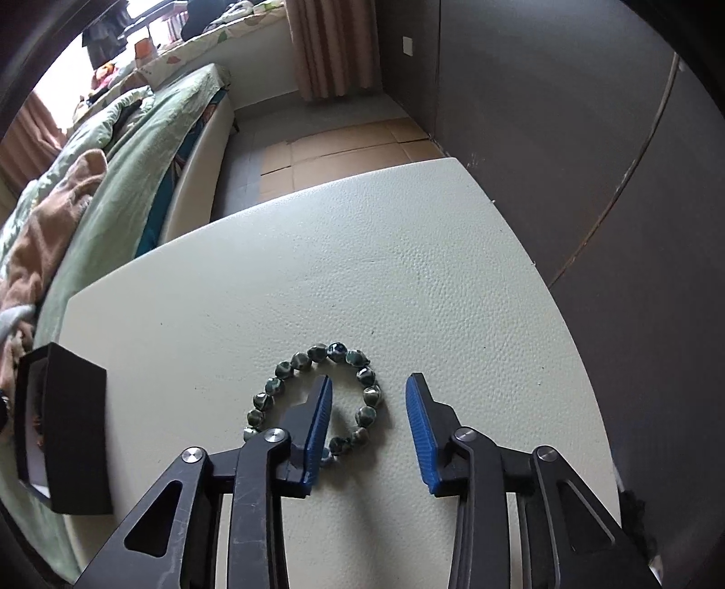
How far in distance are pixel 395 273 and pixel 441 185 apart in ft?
0.27

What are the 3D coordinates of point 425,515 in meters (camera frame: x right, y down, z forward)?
(0.026, 0.090, 0.098)

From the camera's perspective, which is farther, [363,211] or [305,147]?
[305,147]

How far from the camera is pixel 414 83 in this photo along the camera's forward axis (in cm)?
84.0

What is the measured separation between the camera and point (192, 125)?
59.0 centimetres

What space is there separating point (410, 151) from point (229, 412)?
1028 millimetres

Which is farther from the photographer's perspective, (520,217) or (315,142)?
(315,142)

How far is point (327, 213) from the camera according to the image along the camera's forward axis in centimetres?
17.8

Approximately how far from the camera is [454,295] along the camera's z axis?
0.14 m

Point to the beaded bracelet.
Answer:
(337,352)

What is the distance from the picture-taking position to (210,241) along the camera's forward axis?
0.18m

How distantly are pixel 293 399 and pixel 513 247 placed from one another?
151mm

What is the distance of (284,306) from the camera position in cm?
15.0

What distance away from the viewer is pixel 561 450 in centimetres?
9.9

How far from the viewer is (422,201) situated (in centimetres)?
17.3

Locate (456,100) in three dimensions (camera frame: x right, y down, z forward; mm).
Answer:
(276, -650, 645)

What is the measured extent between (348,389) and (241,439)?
0.06 m

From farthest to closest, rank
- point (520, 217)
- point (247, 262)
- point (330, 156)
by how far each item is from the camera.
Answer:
point (330, 156)
point (520, 217)
point (247, 262)
